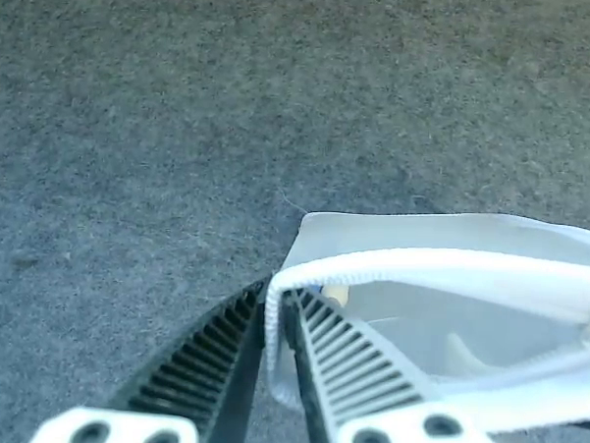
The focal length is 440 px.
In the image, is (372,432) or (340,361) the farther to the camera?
(340,361)

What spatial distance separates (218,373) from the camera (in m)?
0.091

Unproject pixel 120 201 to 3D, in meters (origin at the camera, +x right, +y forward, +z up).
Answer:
(-0.106, 0.268, 0.012)

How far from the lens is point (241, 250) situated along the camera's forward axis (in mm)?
267

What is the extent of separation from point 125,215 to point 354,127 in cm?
15.2

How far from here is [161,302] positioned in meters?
0.260

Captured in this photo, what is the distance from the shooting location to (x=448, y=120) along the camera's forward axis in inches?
11.31

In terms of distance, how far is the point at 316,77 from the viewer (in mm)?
287

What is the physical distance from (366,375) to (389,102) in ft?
0.752

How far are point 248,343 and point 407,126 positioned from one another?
0.216 m

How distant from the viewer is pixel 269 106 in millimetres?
283

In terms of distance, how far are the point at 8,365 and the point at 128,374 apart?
6.9 cm

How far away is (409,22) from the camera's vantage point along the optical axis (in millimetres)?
296

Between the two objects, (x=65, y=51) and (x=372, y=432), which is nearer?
(x=372, y=432)

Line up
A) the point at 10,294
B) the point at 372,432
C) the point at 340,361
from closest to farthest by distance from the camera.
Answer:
the point at 372,432
the point at 340,361
the point at 10,294

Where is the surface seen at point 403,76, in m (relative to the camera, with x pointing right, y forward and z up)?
(0.070, 0.290, 0.094)

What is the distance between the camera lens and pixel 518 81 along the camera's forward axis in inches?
11.57

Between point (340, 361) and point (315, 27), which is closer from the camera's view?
point (340, 361)

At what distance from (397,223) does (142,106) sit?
0.567 ft

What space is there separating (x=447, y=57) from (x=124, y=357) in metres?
0.274

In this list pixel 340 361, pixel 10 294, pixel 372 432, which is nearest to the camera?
pixel 372 432

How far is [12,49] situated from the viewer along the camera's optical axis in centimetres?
27.9

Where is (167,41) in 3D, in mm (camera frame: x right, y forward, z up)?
(-82, 286, 115)
